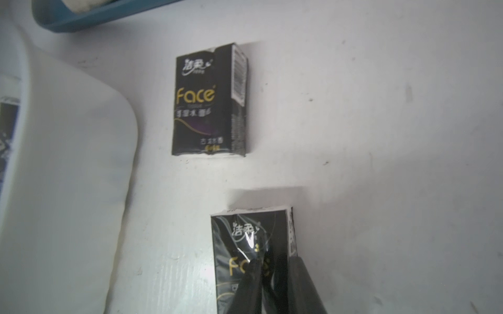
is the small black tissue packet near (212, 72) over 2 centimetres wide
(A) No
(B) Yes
B
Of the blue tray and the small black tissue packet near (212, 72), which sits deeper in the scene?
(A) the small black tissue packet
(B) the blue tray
B
